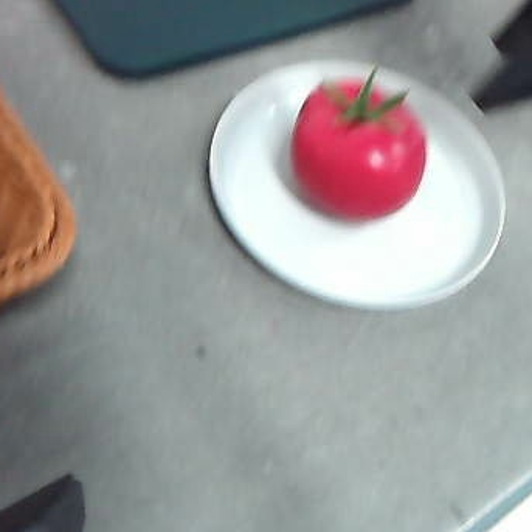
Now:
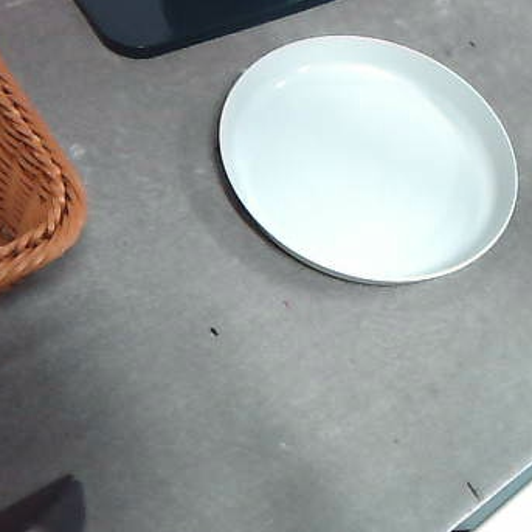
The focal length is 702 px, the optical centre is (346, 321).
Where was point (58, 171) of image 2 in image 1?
[47, 190]
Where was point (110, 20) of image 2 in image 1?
[105, 43]
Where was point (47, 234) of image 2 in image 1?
[36, 253]
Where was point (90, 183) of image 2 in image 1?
[80, 203]
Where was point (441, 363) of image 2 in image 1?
[427, 387]
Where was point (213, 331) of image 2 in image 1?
[200, 351]
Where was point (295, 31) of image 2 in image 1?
[286, 56]
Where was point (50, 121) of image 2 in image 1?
[41, 142]
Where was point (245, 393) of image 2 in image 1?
[231, 414]
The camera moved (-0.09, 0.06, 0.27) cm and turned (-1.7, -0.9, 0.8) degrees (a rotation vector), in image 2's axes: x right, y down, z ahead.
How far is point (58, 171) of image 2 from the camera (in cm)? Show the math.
Same point in image 1: (47, 190)
Lens distortion: small
With the camera's turn undone = (47, 190) rotated by (1.7, 0.9, -0.8) degrees = (56, 173)
Parallax in x = 56 - 58 = -2 px, too small to triangulate
Depth by eye ≈ 32.0 cm
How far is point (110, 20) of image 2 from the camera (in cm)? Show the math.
Same point in image 1: (105, 43)
Lens distortion: small
With the camera's turn undone = (105, 43) rotated by (1.7, 0.9, -0.8) degrees = (110, 24)
Parallax in y = 24 - 20 = 4 px, too small to triangulate
Depth by eye ≈ 44.4 cm
